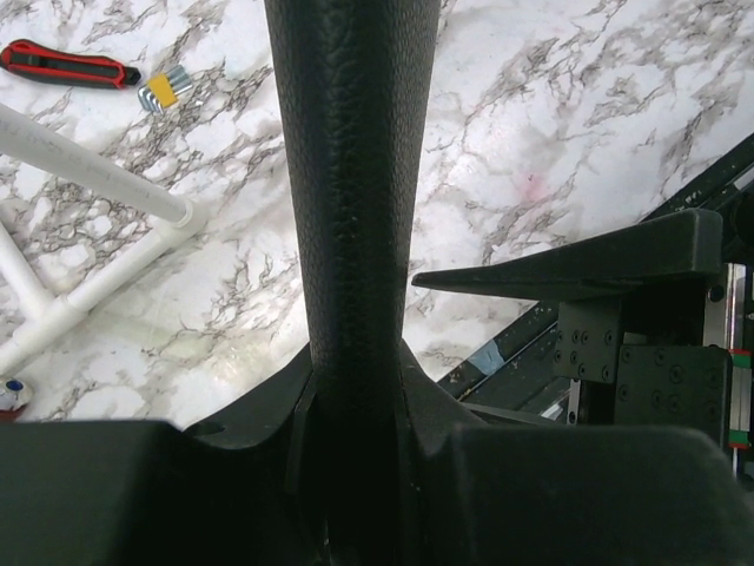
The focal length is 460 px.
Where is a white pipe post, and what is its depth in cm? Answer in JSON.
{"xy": [27, 140], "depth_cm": 26.2}
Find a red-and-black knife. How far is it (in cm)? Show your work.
Location: (25, 58)
Edge pixels: (66, 85), (73, 54)
Apparent span = sqrt((73 - 66)^2 + (85 - 54)^2) = 32 px
True span ≈ 3.4 cm
Distance from the camera = focal length * true span / apparent span = 460 * 3.4 / 32 = 48.9 cm
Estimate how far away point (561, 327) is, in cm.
23.3
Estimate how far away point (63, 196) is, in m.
0.508
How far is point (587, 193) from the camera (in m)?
0.484
